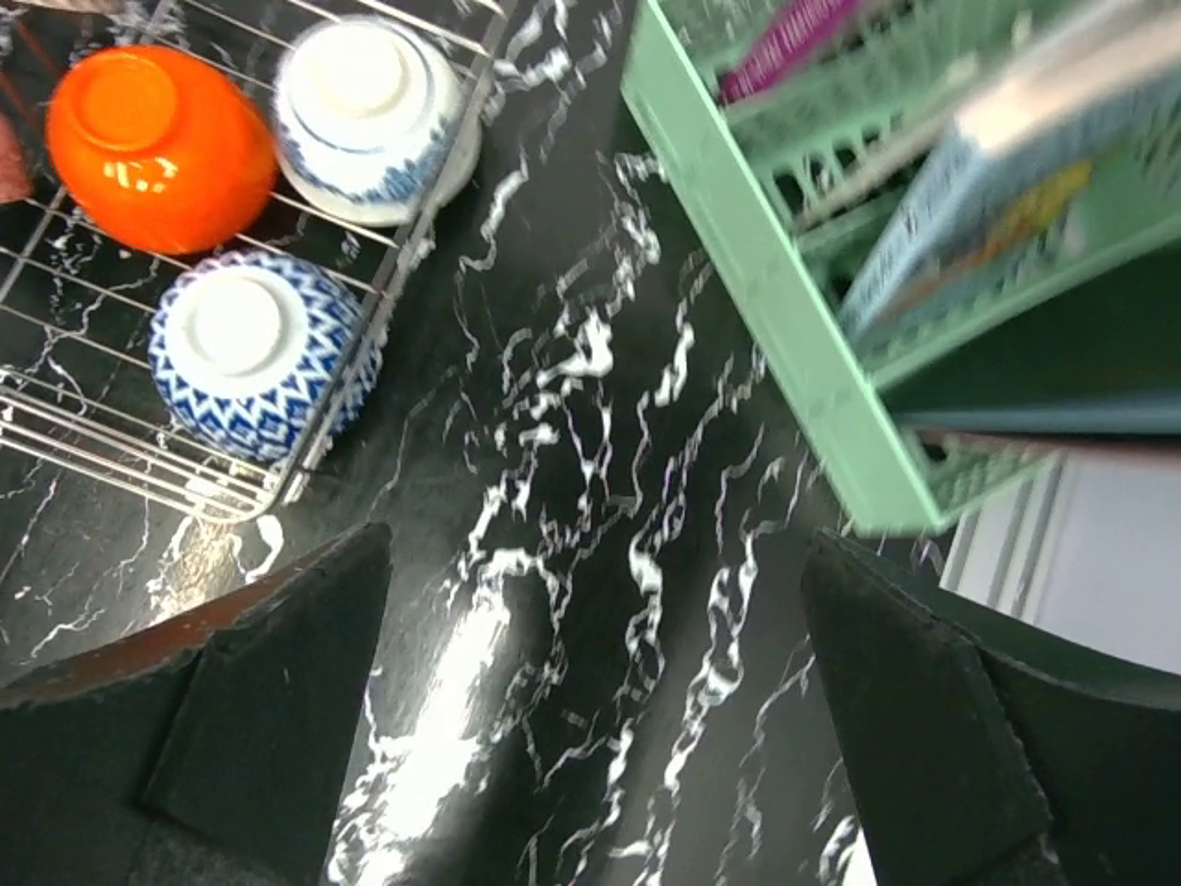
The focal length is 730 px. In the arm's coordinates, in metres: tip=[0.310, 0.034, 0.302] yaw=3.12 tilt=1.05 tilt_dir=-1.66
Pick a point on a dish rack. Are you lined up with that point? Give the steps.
Dish rack: pixel (83, 410)
Spot straight below the gripper: (536, 567)
Offset right in the image ~ -0.264 m
Offset up in the image ~ 0.090 m
Image right, in the arm's axes = (cos(yaw), sin(yaw)) = (cos(3.12), sin(3.12)) = (-1.000, 0.022)
Image up, in the arm's axes = (-sin(yaw), cos(yaw)) = (-0.022, -1.000)
Move = offset right * image right + offset up * image up = -0.264 * (-1.000, 0.022) + 0.090 * (-0.022, -1.000) = (0.262, -0.096) m
Target = tip + move = (0.310, 0.034) + (0.262, -0.096) = (0.572, -0.062) m
Length of the move = sqrt(0.262**2 + (-0.096)**2) = 0.279 m
Lined up (within 0.02 m)? 0.279 >= 0.02, so no
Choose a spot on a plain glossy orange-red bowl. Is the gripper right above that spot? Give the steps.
Plain glossy orange-red bowl: pixel (161, 148)
Spot straight below the gripper: (536, 567)
Offset right in the image ~ -0.193 m
Offset up in the image ~ 0.206 m
Image right, in the arm's axes = (cos(yaw), sin(yaw)) = (cos(3.12), sin(3.12)) = (-1.000, 0.022)
Image up, in the arm's axes = (-sin(yaw), cos(yaw)) = (-0.022, -1.000)
Move = offset right * image right + offset up * image up = -0.193 * (-1.000, 0.022) + 0.206 * (-0.022, -1.000) = (0.188, -0.210) m
Target = tip + move = (0.310, 0.034) + (0.188, -0.210) = (0.498, -0.176) m
Length of the move = sqrt(0.188**2 + (-0.210)**2) = 0.282 m
Lined up (within 0.02 m)? 0.282 >= 0.02, so no
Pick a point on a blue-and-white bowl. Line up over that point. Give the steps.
Blue-and-white bowl: pixel (251, 331)
Spot straight below the gripper: (536, 567)
Offset right in the image ~ -0.142 m
Offset up in the image ~ 0.112 m
Image right, in the arm's axes = (cos(yaw), sin(yaw)) = (cos(3.12), sin(3.12)) = (-1.000, 0.022)
Image up, in the arm's axes = (-sin(yaw), cos(yaw)) = (-0.022, -1.000)
Move = offset right * image right + offset up * image up = -0.142 * (-1.000, 0.022) + 0.112 * (-0.022, -1.000) = (0.140, -0.115) m
Target = tip + move = (0.310, 0.034) + (0.140, -0.115) = (0.450, -0.081) m
Length of the move = sqrt(0.140**2 + (-0.115)**2) = 0.181 m
Lined up before the move (within 0.02 m)? 0.181 >= 0.02, so no
